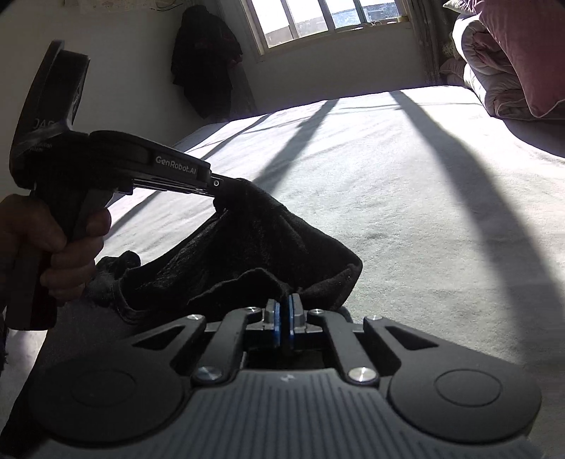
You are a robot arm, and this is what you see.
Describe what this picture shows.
A hand holds a black gripping tool labelled GenRobot.AI near a dark piece of clothing on a bed with a pale sheet, with another gripper's jaws in the foreground and a window behind.

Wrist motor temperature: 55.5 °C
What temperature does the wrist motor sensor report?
55.5 °C

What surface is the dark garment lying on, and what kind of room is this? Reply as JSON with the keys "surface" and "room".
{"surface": "bed with a pale sheet", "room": "bedroom"}

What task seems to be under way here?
Someone seems to be handling or folding a dark garment with hand-held grippers.

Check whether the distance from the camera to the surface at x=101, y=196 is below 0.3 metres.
Yes.

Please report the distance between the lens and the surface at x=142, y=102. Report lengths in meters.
From the look of it, the surface at x=142, y=102 is 1.66 metres from the camera.

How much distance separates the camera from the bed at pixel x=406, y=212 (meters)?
The depth of the bed at pixel x=406, y=212 is 0.24 metres.

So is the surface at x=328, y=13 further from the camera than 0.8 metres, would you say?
Yes.

